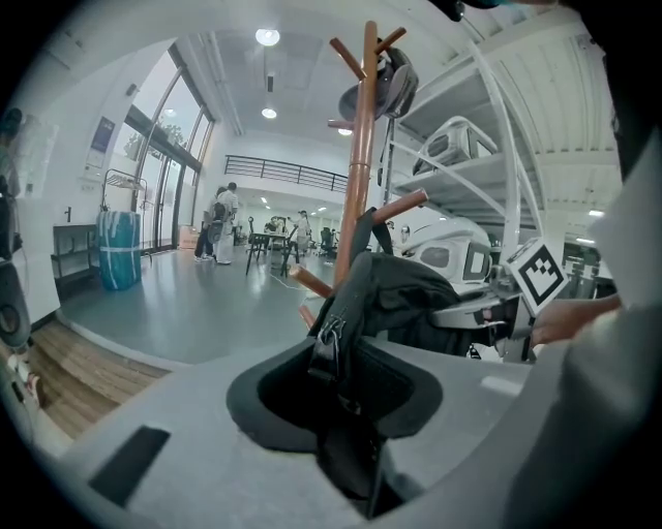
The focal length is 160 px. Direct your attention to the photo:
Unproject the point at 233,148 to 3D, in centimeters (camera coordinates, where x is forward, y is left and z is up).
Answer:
(456.9, 370.9, 430.7)

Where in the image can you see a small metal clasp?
(329, 336)

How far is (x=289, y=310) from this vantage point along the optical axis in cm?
169.0

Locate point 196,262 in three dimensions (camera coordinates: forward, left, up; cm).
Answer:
(274.4, 290.1, -2.4)

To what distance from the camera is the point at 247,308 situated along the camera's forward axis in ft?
5.23

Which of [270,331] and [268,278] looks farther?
[268,278]

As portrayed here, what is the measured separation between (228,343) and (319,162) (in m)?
6.28

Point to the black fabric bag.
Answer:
[409, 301]

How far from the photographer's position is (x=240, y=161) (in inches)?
188.31

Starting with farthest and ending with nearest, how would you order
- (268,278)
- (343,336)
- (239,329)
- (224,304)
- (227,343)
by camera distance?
(268,278), (224,304), (239,329), (227,343), (343,336)

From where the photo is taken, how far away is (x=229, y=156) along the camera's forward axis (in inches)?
179.42

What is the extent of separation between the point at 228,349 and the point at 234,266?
8.040 ft

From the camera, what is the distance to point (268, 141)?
4.80m

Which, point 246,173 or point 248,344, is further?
point 246,173

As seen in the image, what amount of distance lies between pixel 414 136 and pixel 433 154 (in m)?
0.48

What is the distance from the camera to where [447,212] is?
3.093 feet

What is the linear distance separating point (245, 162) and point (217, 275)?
4781mm

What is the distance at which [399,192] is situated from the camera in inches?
30.27

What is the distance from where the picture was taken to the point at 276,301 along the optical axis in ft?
6.10
